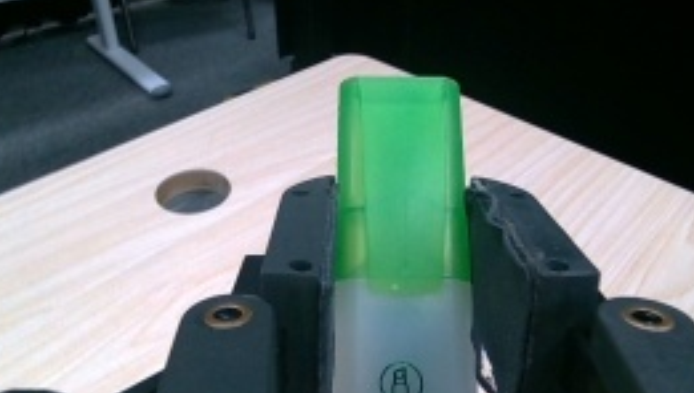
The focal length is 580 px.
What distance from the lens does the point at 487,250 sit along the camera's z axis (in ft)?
0.301

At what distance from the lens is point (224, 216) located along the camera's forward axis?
374mm

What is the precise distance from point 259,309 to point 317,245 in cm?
1.5

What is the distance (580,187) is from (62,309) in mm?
343

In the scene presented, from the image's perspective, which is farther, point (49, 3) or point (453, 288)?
point (49, 3)

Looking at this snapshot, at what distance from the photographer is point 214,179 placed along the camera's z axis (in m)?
0.407

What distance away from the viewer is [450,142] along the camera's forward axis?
11.2 cm

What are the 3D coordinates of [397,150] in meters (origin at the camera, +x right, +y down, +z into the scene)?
(0.010, -0.009, 0.110)

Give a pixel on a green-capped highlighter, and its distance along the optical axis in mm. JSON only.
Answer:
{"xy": [400, 187], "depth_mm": 105}

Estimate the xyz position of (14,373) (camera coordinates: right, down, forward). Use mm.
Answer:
(-159, 85, 276)

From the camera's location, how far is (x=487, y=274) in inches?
3.60

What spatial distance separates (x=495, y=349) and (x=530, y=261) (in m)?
0.017

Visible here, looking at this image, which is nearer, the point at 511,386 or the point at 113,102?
the point at 511,386

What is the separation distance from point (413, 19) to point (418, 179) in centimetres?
102.3

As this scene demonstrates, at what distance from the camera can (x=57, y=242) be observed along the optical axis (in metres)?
0.350

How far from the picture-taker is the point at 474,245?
100 mm

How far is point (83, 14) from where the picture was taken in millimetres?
2230

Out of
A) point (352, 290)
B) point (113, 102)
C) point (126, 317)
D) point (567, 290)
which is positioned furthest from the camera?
point (113, 102)
